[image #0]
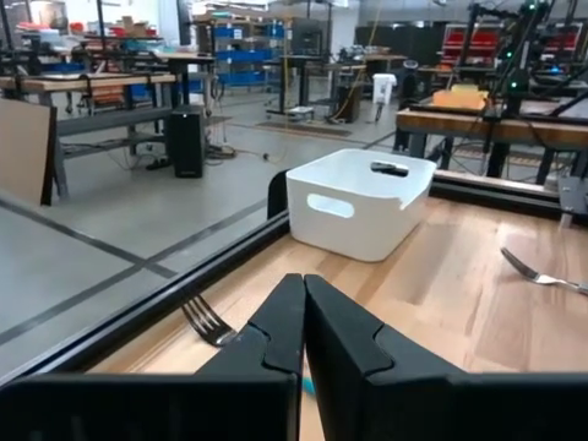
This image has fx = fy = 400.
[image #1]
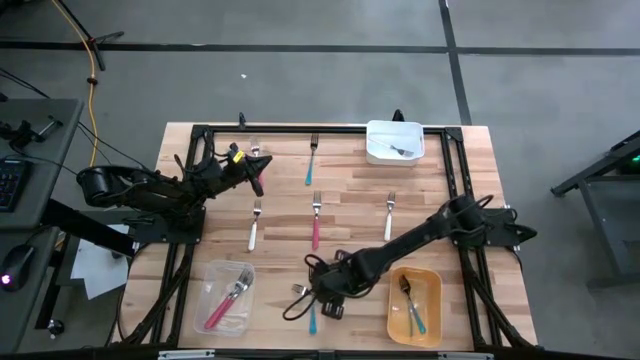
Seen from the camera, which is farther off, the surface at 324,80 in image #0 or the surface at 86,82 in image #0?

the surface at 324,80 in image #0

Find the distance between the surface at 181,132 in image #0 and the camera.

approximately 3.48 m

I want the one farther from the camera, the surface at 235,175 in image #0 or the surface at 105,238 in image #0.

the surface at 235,175 in image #0

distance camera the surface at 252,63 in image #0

approximately 6.01 m

